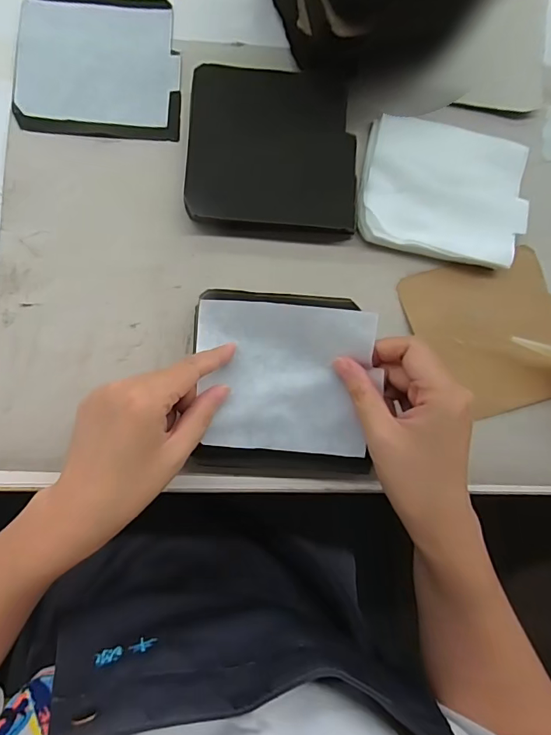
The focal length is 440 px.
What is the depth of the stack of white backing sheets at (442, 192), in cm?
36.3
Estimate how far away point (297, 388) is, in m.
0.284
